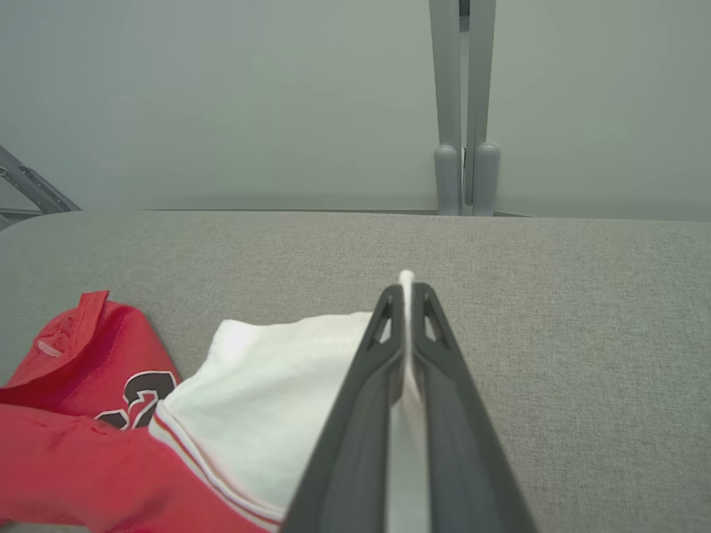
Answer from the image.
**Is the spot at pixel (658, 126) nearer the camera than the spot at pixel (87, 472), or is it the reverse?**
The spot at pixel (87, 472).

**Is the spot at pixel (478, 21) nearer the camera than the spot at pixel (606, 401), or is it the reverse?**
The spot at pixel (606, 401).

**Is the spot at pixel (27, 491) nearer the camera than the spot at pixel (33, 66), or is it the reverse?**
The spot at pixel (27, 491).

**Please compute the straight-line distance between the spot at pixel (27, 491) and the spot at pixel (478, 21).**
Approximately 23.7 in.

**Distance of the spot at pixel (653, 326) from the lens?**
Approximately 9.9 in.

